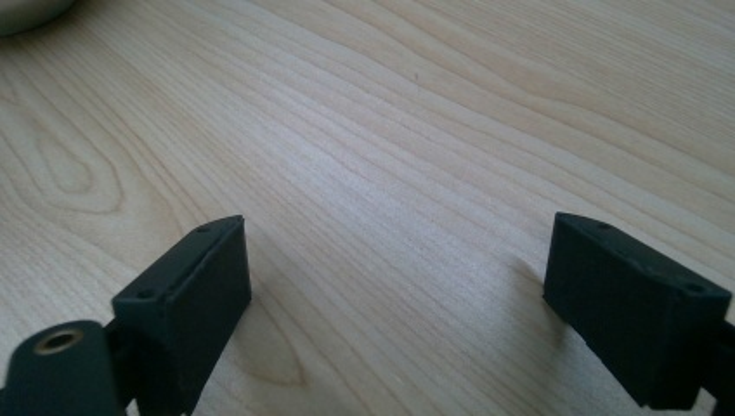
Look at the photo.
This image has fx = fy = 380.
Camera distance of the spot at <330, 42>? [m] Round it. Answer: 0.18
Quick one: how much further out is the spot at <279, 200> than the spot at <604, 259>? [m] Round it. Answer: 0.06
As seen in the photo, which lies farther from the camera: the spot at <585, 326> or the spot at <543, 252>? Answer: spot at <543, 252>
What is the depth value of the spot at <18, 269>? [m] Round it. Answer: 0.13
In this picture, how far from the camera is the spot at <259, 151>? [m] Round it. Answer: 0.15
In the actual world, the spot at <330, 42> is how far from the spot at <543, 252>? [m] Round it. Answer: 0.13
